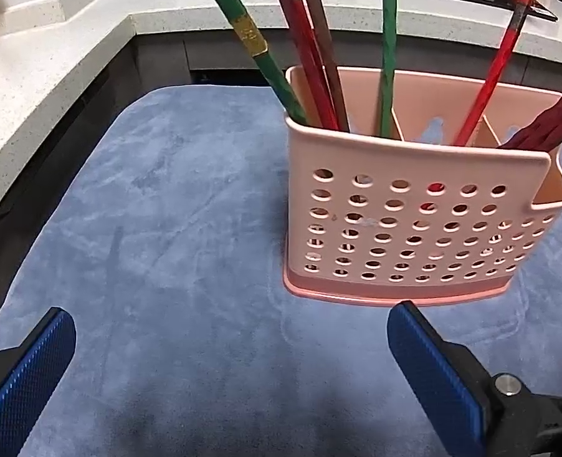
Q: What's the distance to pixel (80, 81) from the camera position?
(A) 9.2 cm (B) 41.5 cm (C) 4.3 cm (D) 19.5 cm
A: B
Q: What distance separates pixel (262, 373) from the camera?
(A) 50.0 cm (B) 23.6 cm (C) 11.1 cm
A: B
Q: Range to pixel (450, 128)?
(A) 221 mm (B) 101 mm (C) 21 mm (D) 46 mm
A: A
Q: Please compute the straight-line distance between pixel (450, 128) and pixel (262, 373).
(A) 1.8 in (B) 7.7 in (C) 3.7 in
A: B
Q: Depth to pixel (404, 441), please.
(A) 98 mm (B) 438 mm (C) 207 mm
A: C
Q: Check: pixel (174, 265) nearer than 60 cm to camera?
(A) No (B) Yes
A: B
